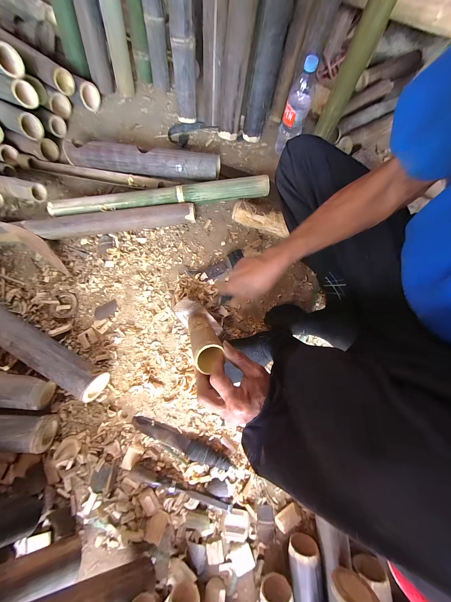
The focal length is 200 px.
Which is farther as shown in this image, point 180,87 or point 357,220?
point 180,87

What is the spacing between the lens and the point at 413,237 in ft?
0.90

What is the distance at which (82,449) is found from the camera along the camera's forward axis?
47.8cm

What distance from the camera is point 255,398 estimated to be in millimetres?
271

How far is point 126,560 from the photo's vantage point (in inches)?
16.85

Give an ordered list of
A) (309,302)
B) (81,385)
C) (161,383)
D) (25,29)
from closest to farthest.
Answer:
(81,385) < (161,383) < (309,302) < (25,29)

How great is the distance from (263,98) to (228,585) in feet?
4.01

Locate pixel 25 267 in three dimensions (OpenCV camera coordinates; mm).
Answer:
(-608, -100, 608)

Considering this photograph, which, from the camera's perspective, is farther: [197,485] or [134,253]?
[134,253]

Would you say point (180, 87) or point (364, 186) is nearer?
point (364, 186)

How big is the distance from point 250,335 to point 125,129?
827 mm

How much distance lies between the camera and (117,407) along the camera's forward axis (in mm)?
510

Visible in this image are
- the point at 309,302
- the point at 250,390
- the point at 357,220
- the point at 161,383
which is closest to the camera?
the point at 250,390

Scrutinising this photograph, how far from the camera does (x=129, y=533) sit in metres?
0.44

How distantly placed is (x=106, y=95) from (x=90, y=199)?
496mm

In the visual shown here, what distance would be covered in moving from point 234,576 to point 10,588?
40.5 centimetres

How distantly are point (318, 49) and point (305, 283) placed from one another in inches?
24.89

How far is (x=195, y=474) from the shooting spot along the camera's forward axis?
469 mm

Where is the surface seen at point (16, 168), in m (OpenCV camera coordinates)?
(-0.668, -0.424, 0.643)

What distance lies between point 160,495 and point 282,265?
0.57 m

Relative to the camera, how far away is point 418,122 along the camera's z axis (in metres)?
0.24

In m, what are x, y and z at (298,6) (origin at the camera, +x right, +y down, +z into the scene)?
(0.181, -0.727, 0.496)

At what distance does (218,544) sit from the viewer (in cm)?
44.1
